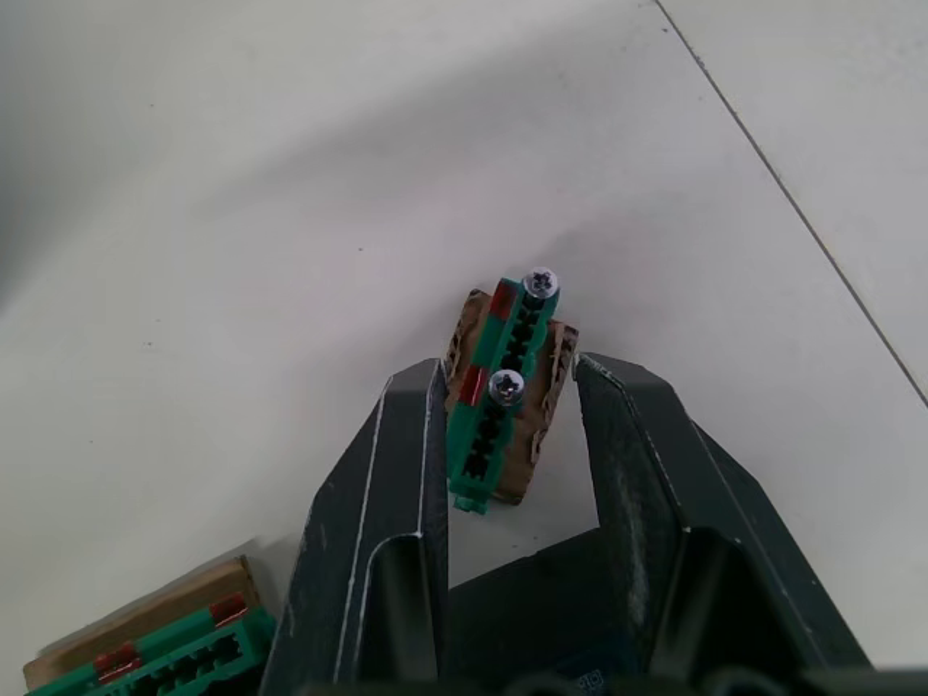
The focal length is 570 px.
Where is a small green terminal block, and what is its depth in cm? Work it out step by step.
Location: (498, 376)
Edges: (455, 506), (532, 270)
Size in the image = √((532 - 455)² + (506 - 270)²) = 248 px
Actual size ≈ 5.1 cm
Depth = focal length × actual size / size in the image = 570 × 5.1 / 248 = 11.7 cm
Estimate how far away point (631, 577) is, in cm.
7.2
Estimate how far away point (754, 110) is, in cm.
15.0
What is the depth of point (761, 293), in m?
0.14
